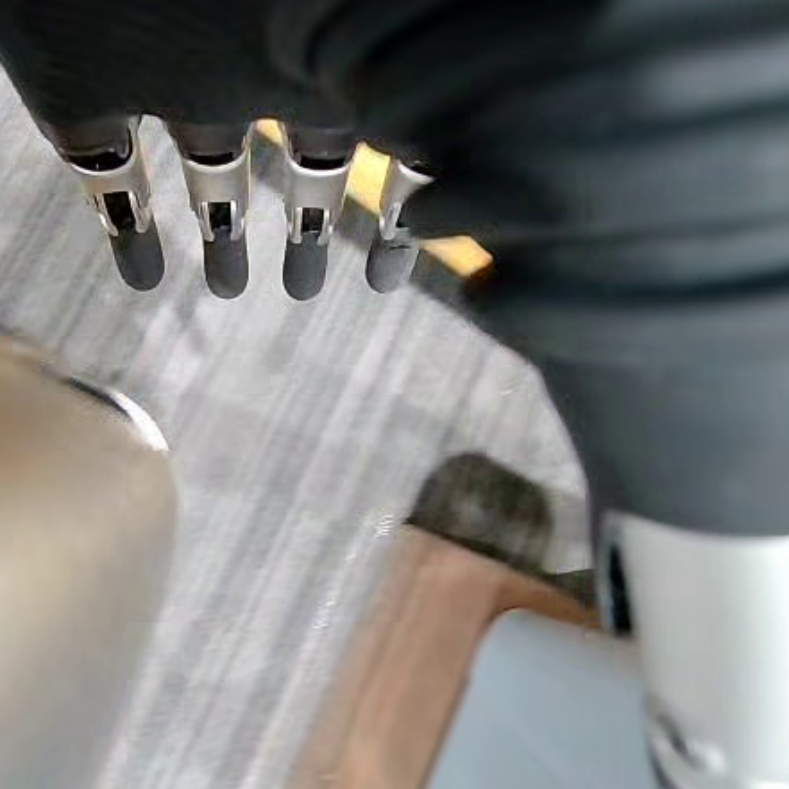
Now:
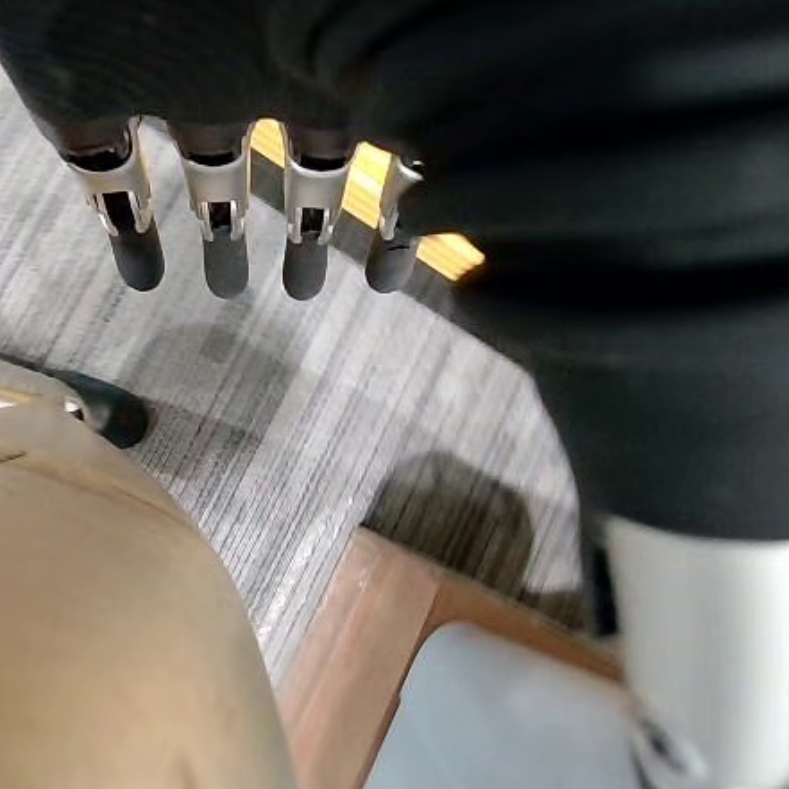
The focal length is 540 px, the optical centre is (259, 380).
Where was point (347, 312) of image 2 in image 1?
[398, 326]
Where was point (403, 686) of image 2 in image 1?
[470, 669]
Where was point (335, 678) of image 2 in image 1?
[393, 663]
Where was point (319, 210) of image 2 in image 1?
on the gripper
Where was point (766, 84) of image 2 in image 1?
on the gripper
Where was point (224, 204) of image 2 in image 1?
on the gripper
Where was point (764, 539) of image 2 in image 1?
on the gripper
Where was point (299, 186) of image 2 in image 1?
on the gripper
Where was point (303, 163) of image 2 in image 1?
on the gripper
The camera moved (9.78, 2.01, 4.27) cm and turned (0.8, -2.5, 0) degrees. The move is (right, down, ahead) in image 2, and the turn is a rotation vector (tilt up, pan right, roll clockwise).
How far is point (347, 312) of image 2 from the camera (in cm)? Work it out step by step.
Match in image 1: (398, 326)
Lens distortion: small
Without the rotation = (398, 326) rotated by (-0.8, 2.5, 0) degrees = (423, 333)
Shift in x = 423 - 347 = 76 px
Pixels from centre = 423 - 259 = 164 px
Depth = (focal length * move right - pixels from centre * move ahead) / shift = (540 * 9.78 - 164 * 4.27) / 76 = (5281.2 - 700.28) / 76 = 4580.92 / 76 = 60.3 cm
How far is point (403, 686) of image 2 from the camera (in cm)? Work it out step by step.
Match in image 1: (470, 669)
Lens distortion: small
Without the rotation = (470, 669) rotated by (-0.8, 2.5, 0) degrees = (499, 684)
Shift in x = 499 - 403 = 96 px
Pixels from centre = 499 - 259 = 240 px
Depth = (focal length * move right - pixels from centre * move ahead) / shift = (540 * 9.78 - 240 * 4.27) / 96 = (5281.2 - 1024.8) / 96 = 4256.4 / 96 = 44.3 cm
